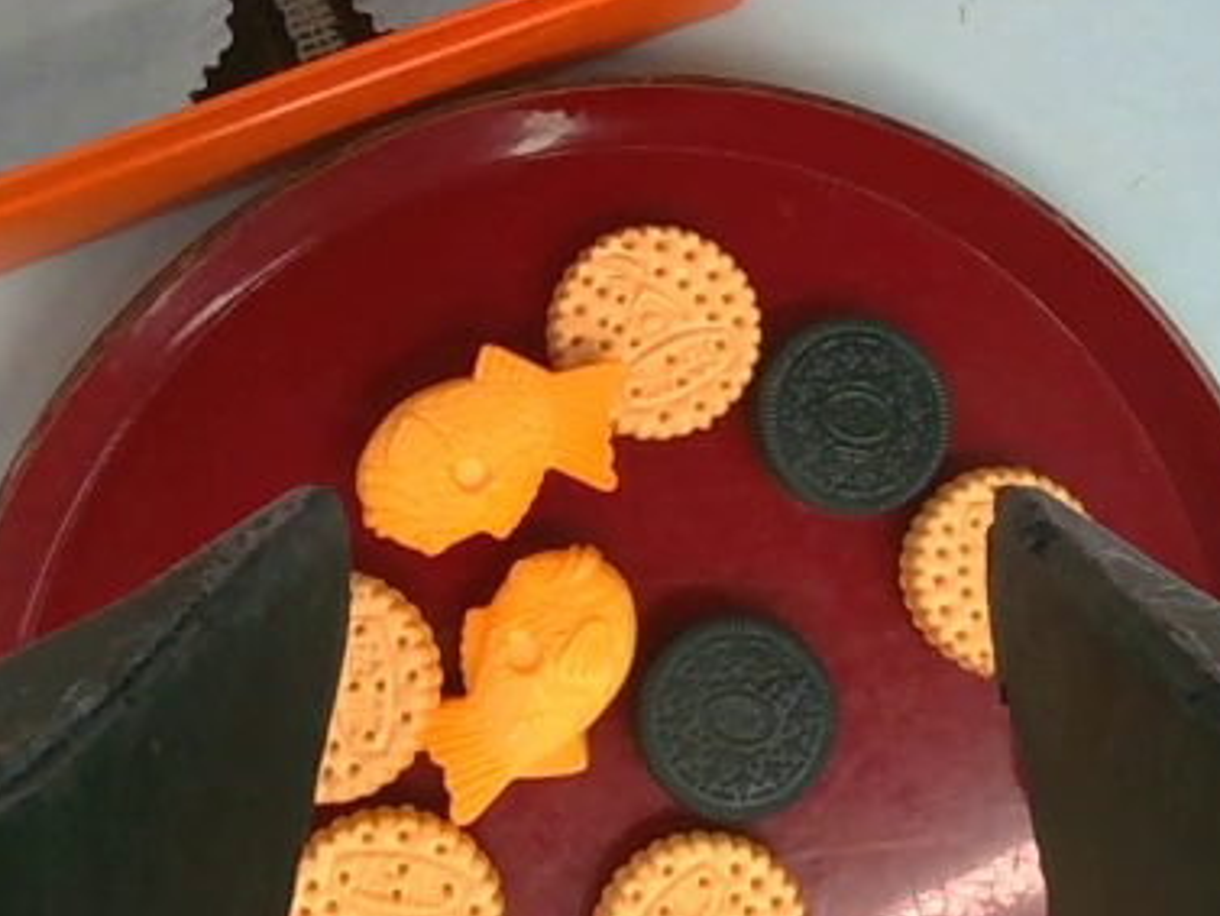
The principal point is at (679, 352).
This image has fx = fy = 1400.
(1) in camera coordinates (x right, y down, z forward), what is the position of the black disc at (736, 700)? use m.
Solution: (0.012, 0.077, 0.307)
